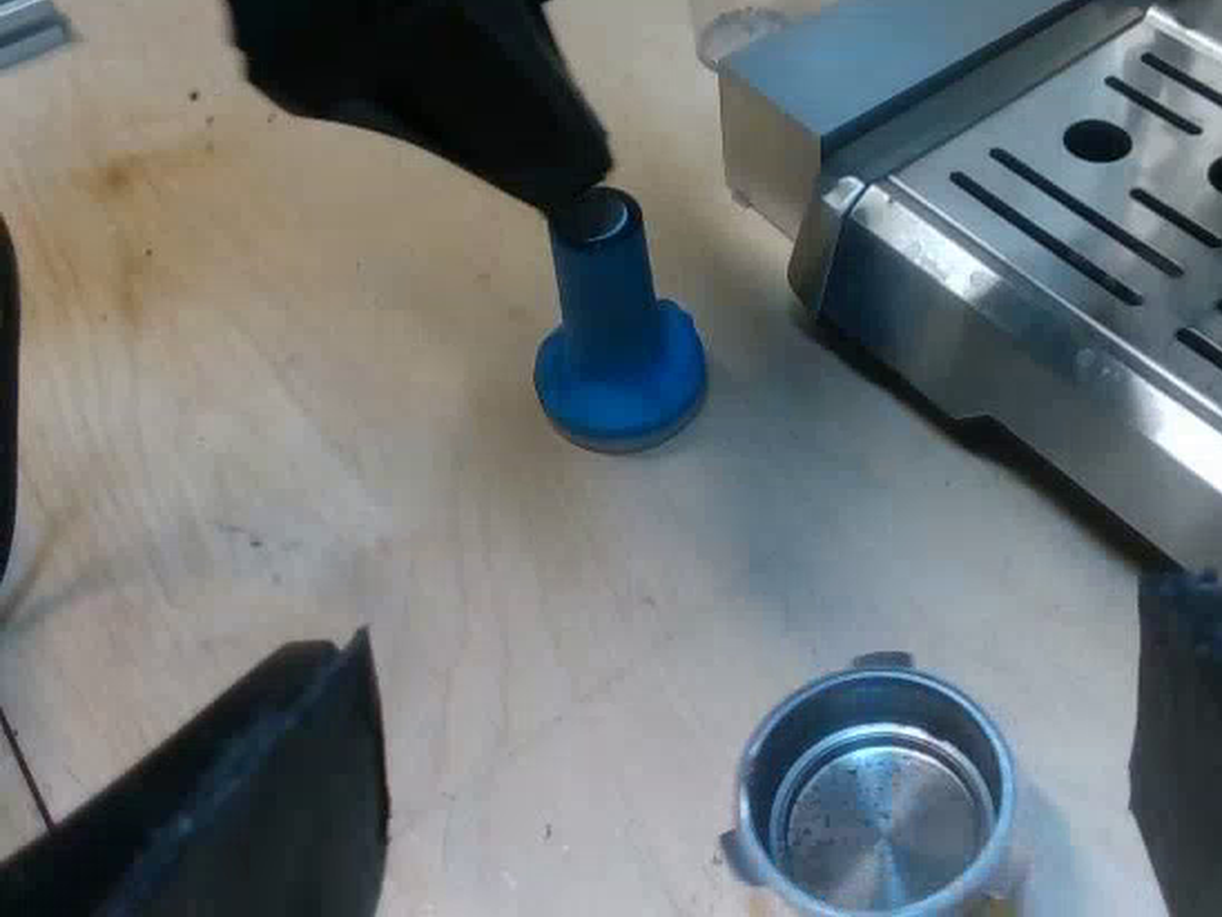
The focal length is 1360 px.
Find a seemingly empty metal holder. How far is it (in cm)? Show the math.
Position in the image: (877, 806)
Edge pixels: (739, 784), (1015, 784)
Apparent span = 1015 − 739 = 276 px
Physical span ≈ 5.7 cm
Depth = focal length × physical span ÷ apparent span = 1360 × 5.7 ÷ 276 = 28.1 cm
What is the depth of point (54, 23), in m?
0.541
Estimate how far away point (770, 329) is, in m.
0.425
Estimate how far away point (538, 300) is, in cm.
43.8
